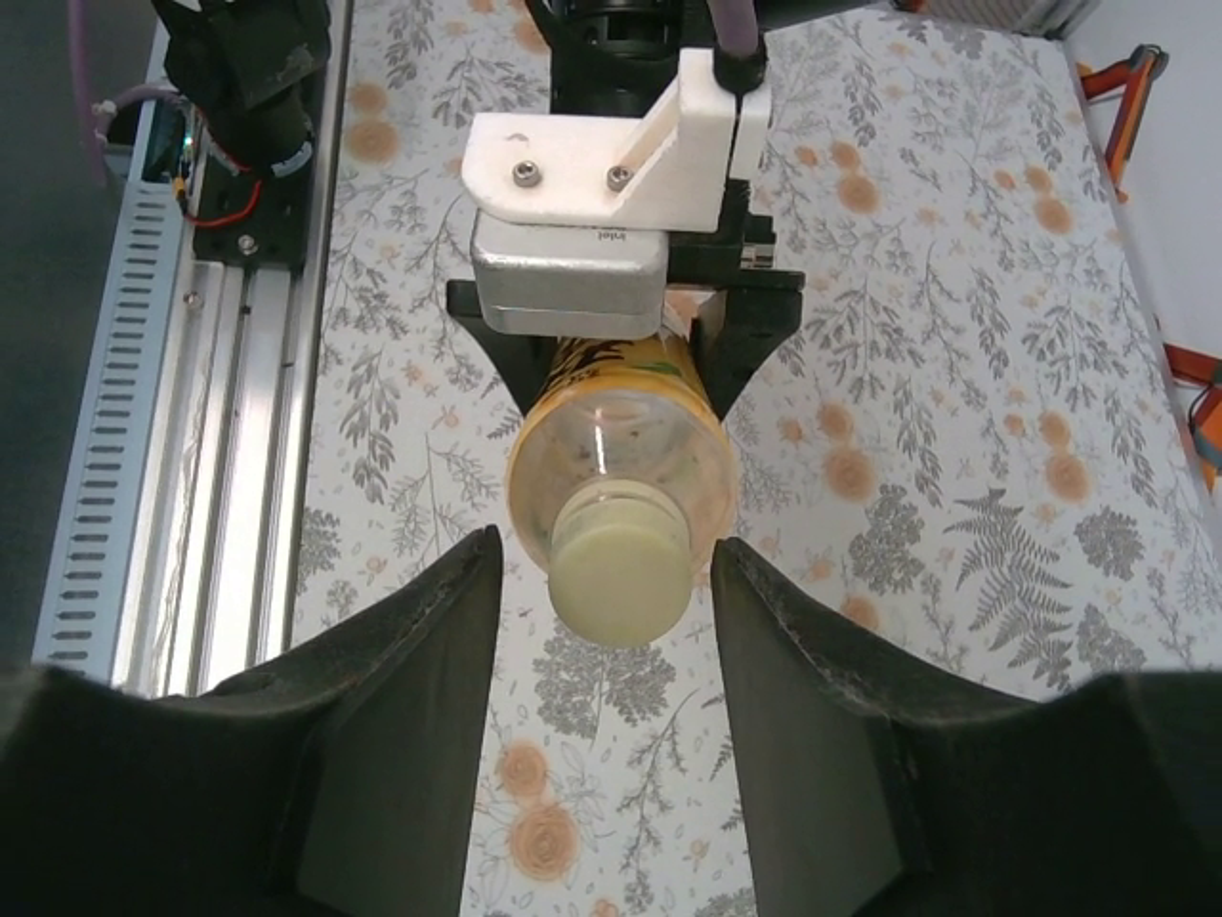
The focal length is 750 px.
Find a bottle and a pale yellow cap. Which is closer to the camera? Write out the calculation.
Bottle: at (621, 459), depth ≈ 18.2 cm
Pale yellow cap: at (621, 543), depth ≈ 15.0 cm
Comparison: 15.0 < 18.2
Closer to the camera: pale yellow cap
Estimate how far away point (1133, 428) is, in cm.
63.5
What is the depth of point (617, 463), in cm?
18.2
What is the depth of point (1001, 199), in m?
0.690
